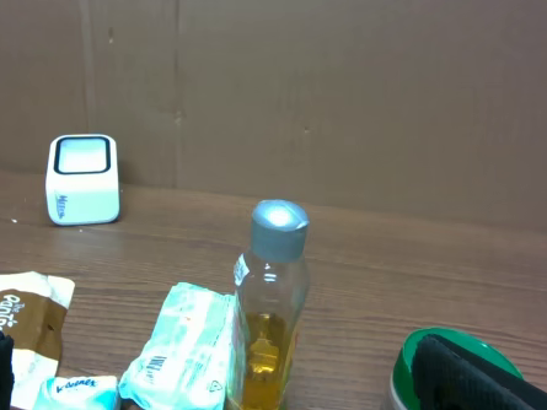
distance camera to the bottle at pixel (271, 319): 22.4 centimetres
the scanner at pixel (85, 179) depth from viewpoint: 48.0 centimetres
real distance the bottle at pixel (271, 319) to the scanner at pixel (85, 179): 36.2 centimetres
closer to viewer the surface at (250, 140) vs the surface at (285, 290): the surface at (285, 290)
d(the surface at (106, 123), the surface at (250, 140)): 22.9 centimetres
the surface at (293, 348) → the surface at (354, 200) length: 41.0 centimetres
the surface at (51, 96) ↔ the surface at (285, 290) distance: 55.5 centimetres
